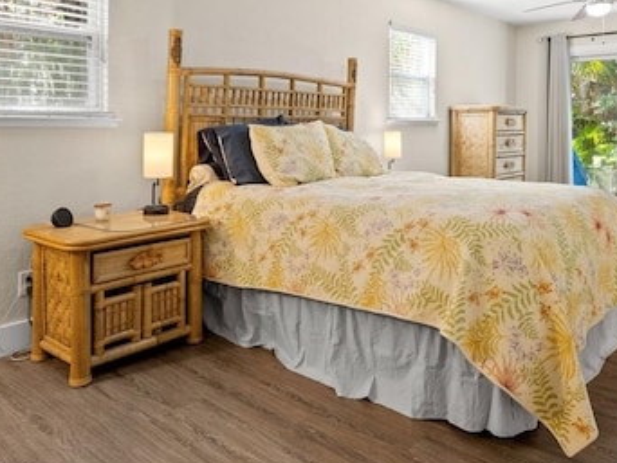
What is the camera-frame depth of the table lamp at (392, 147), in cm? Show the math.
Edge pixels: (391, 129), (391, 169)
Actual span parallel to the image plane ≈ 35.4 cm
Span in the image = 169 - 129 = 40 px
Focal length ≈ 560 px
Depth = focal length * actual span / span in the image = 560 * 35.4 / 40 = 495.6 cm
